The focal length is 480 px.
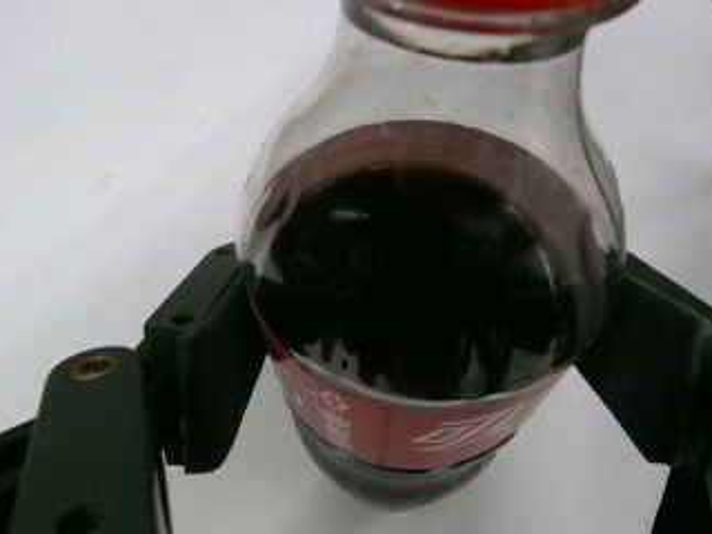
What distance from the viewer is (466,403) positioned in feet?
0.238

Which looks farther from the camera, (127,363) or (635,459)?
(635,459)

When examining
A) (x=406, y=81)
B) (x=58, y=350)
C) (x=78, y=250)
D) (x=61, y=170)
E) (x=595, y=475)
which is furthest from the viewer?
(x=61, y=170)

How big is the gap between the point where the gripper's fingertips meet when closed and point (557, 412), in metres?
0.110

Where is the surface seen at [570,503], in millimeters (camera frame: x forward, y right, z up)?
(170, 78, -86)

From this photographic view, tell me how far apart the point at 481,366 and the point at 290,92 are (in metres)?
0.250

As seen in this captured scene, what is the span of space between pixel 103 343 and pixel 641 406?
0.628ft

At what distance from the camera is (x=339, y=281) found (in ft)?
0.233

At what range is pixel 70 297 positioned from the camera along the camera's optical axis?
21.1 centimetres

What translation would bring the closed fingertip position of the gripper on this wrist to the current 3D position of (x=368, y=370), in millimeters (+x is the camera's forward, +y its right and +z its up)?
(-41, -14, -8)

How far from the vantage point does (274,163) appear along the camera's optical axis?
7.9cm

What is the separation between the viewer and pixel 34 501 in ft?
0.163

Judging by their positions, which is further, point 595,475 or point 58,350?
point 58,350

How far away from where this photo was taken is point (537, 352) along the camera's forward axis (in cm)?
7.2

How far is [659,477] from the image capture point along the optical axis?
17.5cm

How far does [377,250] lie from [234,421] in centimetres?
4.5

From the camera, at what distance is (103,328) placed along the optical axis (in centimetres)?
20.3

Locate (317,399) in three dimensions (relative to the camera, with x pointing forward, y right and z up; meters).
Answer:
(0.084, -0.007, -0.023)

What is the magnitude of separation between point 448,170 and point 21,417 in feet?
0.635

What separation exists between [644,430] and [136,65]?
0.315 metres

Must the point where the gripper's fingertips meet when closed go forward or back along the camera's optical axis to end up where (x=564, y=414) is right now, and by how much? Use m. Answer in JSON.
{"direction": "forward", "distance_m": 0.074}

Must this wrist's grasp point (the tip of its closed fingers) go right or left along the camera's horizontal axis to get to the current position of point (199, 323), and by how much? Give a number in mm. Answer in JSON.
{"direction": "left", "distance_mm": 40}

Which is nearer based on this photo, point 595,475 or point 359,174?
point 359,174

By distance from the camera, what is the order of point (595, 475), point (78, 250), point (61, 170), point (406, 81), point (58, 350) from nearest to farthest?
point (406, 81), point (595, 475), point (58, 350), point (78, 250), point (61, 170)

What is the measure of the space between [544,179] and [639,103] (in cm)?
27.8

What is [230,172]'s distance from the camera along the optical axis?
250 millimetres

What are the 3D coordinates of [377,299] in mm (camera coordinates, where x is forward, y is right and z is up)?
(69, 3, -5)
